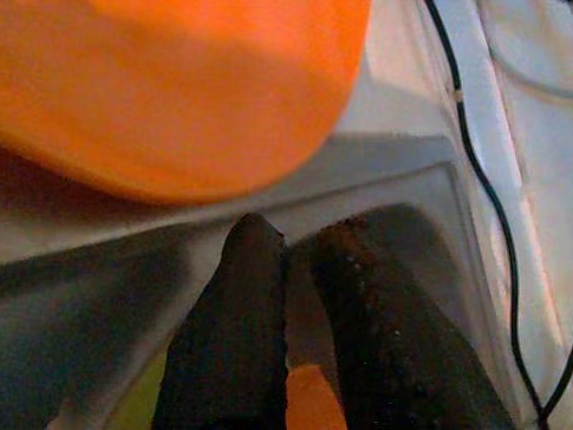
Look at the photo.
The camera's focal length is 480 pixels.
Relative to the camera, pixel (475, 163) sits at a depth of 40 centimetres.
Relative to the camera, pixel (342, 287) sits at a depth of 8 centimetres.
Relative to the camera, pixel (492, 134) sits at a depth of 40 centimetres.
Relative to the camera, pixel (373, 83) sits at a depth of 24 centimetres.
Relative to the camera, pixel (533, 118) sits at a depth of 38 centimetres.
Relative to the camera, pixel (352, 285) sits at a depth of 8 centimetres.
